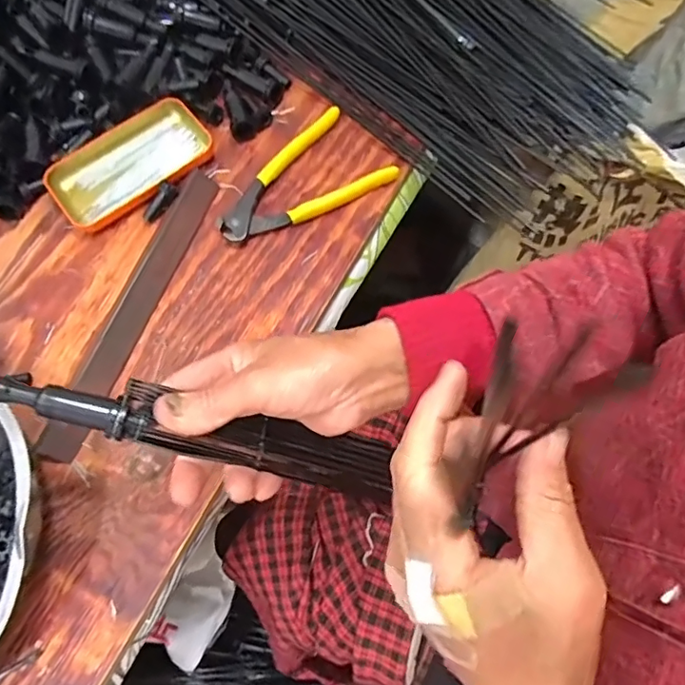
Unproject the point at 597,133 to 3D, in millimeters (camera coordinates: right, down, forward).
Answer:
(242, -198, 506)

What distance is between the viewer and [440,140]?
49.6 centimetres

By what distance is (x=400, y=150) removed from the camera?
1.641ft

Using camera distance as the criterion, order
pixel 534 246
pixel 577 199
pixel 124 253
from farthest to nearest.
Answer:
pixel 534 246 > pixel 577 199 > pixel 124 253

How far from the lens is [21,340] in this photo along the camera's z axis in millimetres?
451

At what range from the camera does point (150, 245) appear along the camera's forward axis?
1.530 ft

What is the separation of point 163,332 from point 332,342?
0.668 ft

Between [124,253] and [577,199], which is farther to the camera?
[577,199]

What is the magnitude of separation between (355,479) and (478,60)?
417mm

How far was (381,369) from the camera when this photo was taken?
30.4cm

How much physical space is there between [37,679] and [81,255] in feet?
1.081

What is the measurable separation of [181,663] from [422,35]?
102.3 cm

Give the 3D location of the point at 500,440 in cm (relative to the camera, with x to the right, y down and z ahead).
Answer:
(6.7, 4.1, 22.4)

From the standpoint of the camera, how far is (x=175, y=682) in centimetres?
93.2

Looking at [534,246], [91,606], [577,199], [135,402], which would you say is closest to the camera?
[135,402]

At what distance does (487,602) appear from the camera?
19.0 cm

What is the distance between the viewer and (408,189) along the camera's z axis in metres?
0.513

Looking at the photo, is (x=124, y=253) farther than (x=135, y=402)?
Yes

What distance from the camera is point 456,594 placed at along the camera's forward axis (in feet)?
0.621

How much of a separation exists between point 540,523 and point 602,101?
0.468 metres

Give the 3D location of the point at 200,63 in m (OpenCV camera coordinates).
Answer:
(-0.141, -0.276, 0.528)

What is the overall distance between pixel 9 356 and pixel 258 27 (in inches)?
15.37

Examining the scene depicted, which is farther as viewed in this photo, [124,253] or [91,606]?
[124,253]
